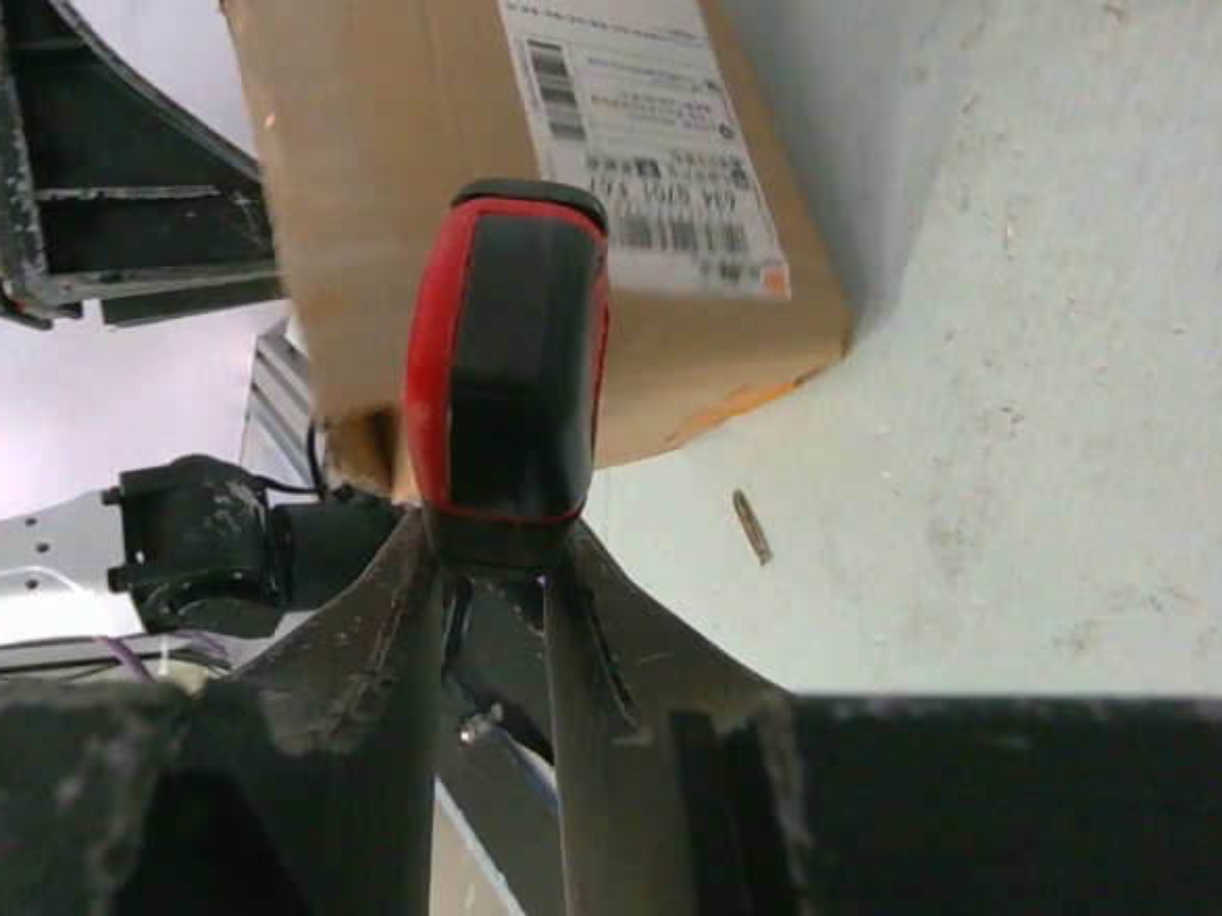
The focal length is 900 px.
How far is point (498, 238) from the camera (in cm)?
10.3
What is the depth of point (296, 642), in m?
0.091
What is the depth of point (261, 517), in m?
0.475
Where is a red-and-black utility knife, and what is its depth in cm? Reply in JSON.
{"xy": [513, 292], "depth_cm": 10.1}
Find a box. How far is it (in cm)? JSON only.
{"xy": [469, 46], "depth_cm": 22.9}
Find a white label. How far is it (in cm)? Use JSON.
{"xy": [635, 125], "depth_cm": 24.4}
